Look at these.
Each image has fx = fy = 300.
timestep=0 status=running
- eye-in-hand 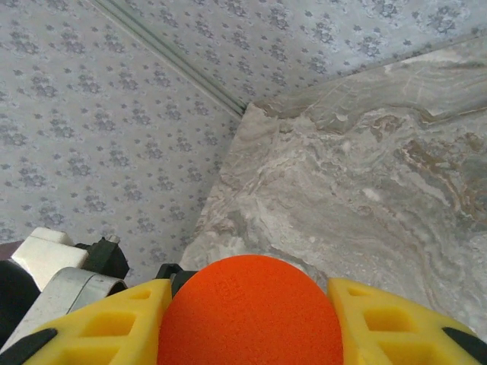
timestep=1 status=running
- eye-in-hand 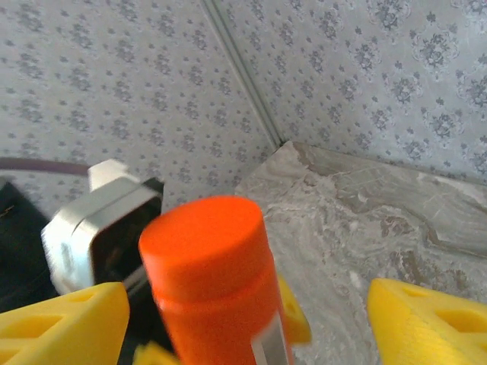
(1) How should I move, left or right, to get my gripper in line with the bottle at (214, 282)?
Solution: Left.
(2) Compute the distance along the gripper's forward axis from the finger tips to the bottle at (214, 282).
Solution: Around 0.006m forward.
